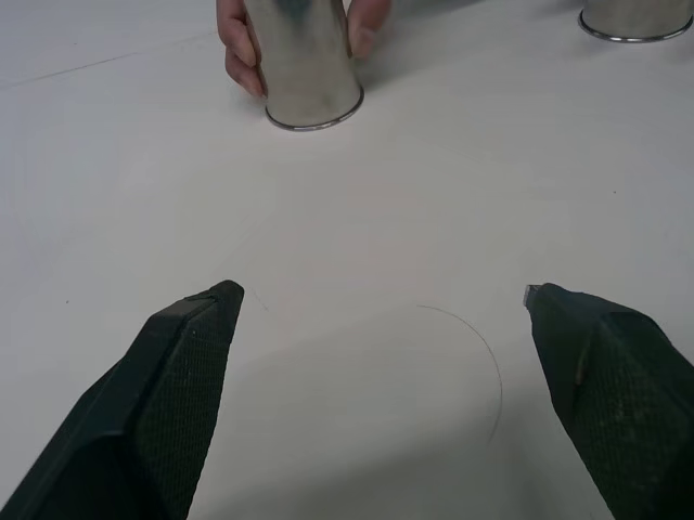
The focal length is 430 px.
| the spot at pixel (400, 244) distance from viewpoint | 173 mm. |
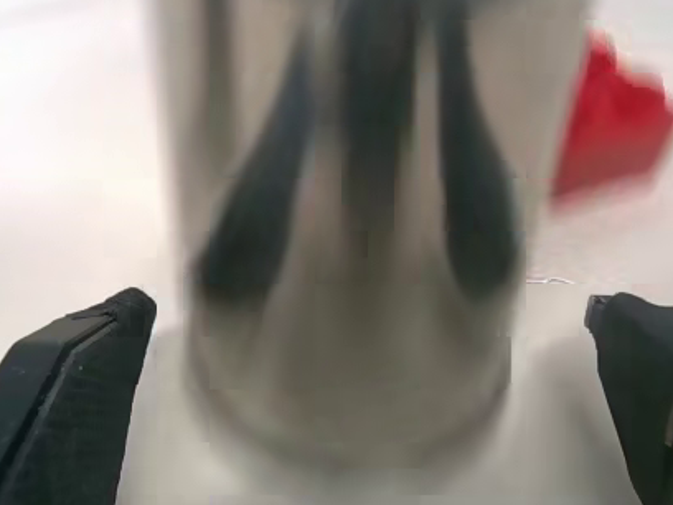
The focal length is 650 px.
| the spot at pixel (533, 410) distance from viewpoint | 111 mm. |
